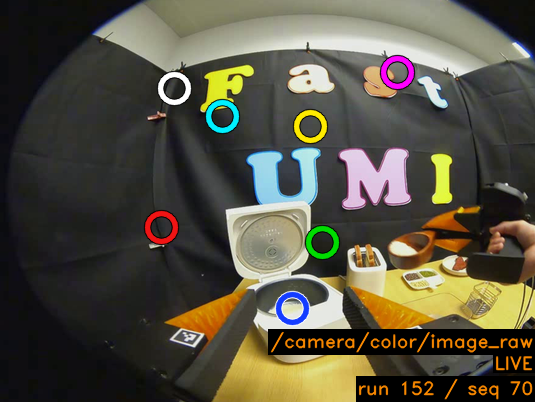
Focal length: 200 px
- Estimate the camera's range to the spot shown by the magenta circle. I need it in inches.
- 26.7 in.
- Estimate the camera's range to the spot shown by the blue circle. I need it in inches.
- 20.6 in.
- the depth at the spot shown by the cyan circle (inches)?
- 34.7 in.
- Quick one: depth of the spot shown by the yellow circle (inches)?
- 32.1 in.
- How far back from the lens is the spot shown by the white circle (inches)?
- 36.2 in.
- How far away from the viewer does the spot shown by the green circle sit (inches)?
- 33.3 in.
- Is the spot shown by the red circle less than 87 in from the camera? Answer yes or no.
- Yes.
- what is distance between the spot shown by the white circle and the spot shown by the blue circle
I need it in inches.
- 54.8 in.
